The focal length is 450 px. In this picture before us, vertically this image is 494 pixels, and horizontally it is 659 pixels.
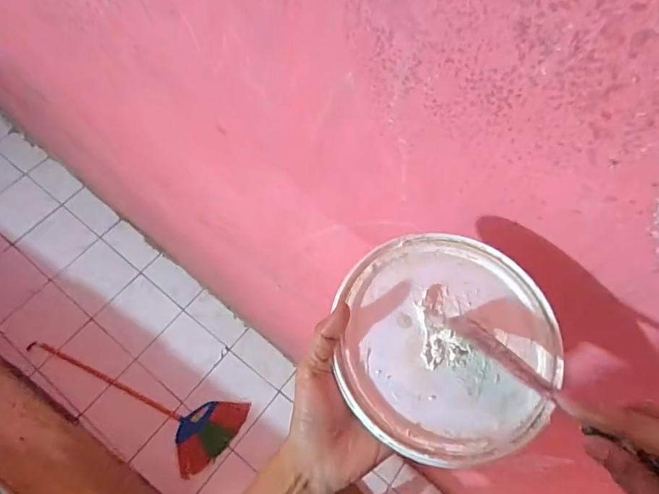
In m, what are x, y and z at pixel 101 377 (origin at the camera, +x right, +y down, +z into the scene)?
(-1.095, 0.626, 2.164)

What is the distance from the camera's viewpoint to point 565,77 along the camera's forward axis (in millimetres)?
302

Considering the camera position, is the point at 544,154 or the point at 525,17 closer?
the point at 525,17

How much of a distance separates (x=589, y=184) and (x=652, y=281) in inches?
4.32

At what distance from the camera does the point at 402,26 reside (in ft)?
1.186

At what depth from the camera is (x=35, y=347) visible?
211.4 centimetres

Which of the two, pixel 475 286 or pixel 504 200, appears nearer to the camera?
pixel 475 286

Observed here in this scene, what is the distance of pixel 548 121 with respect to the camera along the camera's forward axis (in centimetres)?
33.4

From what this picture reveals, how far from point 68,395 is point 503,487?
6.277ft

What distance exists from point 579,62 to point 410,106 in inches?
6.08

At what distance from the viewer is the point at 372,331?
0.357m

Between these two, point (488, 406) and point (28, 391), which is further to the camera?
point (28, 391)

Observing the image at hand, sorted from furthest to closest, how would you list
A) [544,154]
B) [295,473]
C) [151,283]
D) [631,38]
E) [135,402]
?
[151,283] > [135,402] > [544,154] > [295,473] > [631,38]

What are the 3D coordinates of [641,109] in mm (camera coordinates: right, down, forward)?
(197, -87, 284)

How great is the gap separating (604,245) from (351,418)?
0.850 ft

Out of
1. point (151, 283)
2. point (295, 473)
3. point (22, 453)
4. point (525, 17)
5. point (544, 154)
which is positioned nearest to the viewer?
point (525, 17)

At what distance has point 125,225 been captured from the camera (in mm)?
2440

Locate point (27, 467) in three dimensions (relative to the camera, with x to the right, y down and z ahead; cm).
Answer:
(-96.4, 70.5, 143.7)

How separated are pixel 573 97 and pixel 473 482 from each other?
1.829 metres

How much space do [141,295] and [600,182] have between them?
7.613ft

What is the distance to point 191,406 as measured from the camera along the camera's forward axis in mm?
2065

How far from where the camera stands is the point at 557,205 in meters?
0.385

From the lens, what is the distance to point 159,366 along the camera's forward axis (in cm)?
218.8
